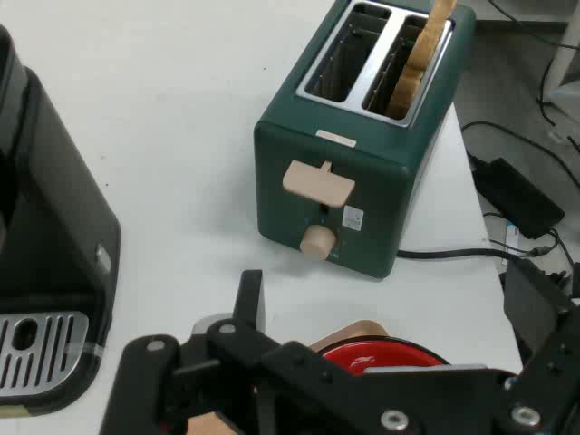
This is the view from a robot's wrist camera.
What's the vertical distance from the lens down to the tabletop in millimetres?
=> about 448mm
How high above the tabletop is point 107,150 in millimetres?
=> about 0mm
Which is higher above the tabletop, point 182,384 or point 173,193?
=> point 182,384
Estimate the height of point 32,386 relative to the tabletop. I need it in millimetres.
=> about 26mm
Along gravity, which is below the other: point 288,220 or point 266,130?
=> point 288,220
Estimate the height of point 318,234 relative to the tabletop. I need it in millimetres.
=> about 61mm
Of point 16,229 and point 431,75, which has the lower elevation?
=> point 16,229
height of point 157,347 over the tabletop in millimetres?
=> about 326mm
